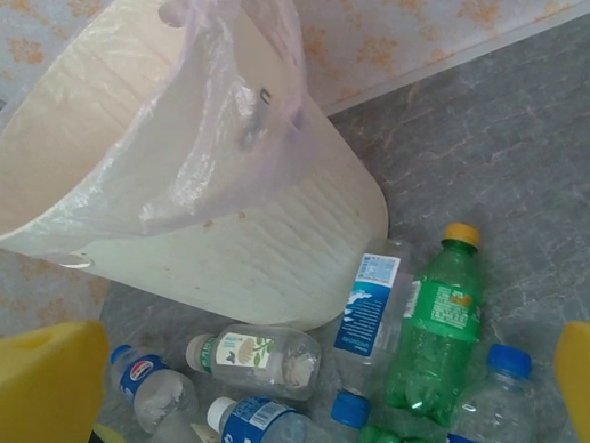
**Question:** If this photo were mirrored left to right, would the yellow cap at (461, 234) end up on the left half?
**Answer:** yes

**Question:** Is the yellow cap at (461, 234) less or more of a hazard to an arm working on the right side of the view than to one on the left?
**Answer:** more

